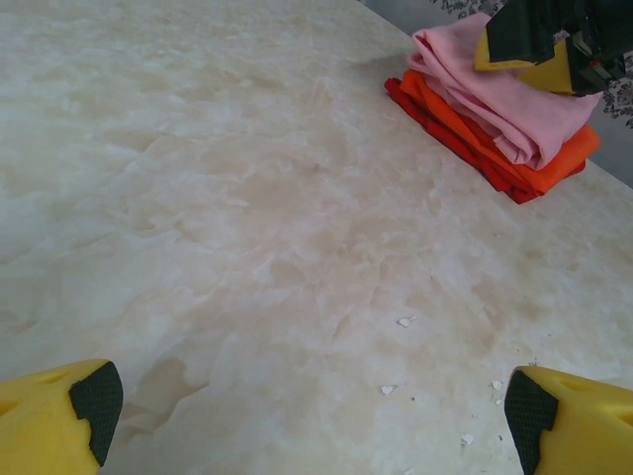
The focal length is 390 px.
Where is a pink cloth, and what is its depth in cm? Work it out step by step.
Location: (528, 121)
Edge pixels: (417, 31), (569, 138)
Size in pixels = sqrt((569 - 417)^2 + (138 - 31)^2) = 186 px
Actual size ≈ 18.7 cm
Distance from the camera = focal length * actual size / size in pixels = 390 * 18.7 / 186 = 39.2 cm
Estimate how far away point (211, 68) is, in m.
0.40
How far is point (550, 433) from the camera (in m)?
0.08
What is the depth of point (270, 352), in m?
0.23
